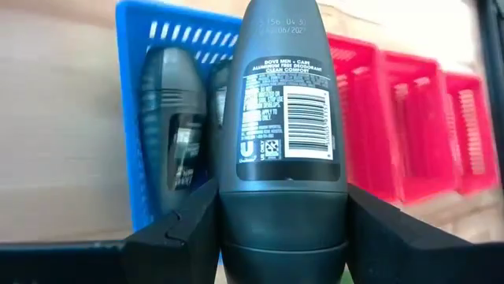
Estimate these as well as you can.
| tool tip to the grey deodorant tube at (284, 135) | 3.7 centimeters. |
